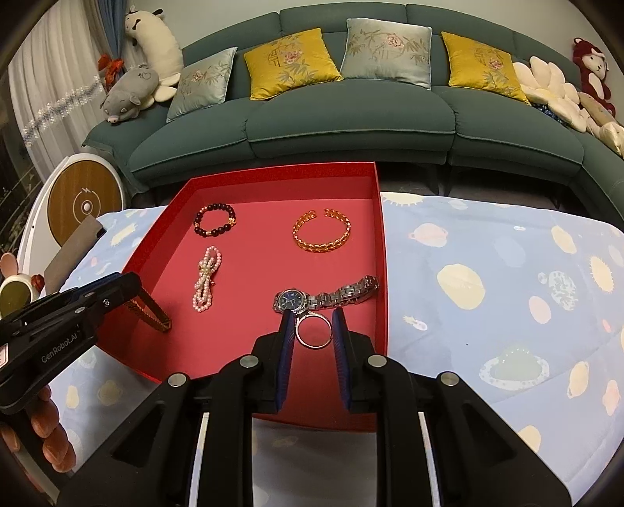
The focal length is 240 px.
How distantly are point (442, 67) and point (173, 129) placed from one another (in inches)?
50.26

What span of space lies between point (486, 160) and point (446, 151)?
15.3 cm

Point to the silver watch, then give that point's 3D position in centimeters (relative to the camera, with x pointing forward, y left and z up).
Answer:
(323, 298), at (18.2, -0.9, -3.5)

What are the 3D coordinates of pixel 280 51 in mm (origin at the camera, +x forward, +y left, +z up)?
(818, 145, 936)

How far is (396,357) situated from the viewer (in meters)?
0.150

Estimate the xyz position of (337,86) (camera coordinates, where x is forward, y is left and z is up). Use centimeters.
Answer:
(76.7, -9.9, 64.7)

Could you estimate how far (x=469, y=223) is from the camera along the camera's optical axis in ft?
0.720

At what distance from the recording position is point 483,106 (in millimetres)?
553

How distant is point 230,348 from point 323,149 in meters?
0.690

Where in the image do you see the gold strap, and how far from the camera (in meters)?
[153,311], 0.171 meters

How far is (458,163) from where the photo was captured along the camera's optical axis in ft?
2.274

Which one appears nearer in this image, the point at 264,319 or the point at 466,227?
the point at 264,319

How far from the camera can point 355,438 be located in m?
0.116

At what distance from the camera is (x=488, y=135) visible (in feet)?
1.773

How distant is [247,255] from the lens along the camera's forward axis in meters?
0.240

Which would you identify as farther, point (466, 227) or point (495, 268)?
point (466, 227)

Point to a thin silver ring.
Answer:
(314, 331)

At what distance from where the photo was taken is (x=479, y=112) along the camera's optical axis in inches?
21.43

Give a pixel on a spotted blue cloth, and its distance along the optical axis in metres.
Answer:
[488, 273], 0.177 metres

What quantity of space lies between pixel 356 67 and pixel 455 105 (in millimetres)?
493

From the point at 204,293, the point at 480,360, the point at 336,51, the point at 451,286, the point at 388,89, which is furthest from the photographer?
the point at 336,51
